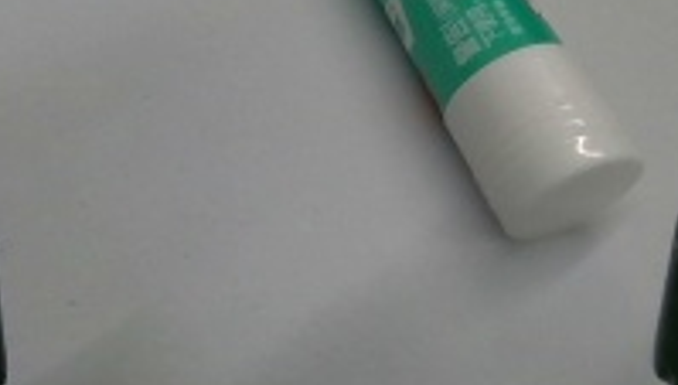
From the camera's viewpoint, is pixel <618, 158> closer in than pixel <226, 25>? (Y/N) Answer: Y.
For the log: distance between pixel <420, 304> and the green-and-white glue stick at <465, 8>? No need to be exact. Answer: 5 cm.
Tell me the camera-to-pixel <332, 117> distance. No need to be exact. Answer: 15 cm.
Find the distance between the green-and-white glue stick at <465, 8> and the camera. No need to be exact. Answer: 14 cm.
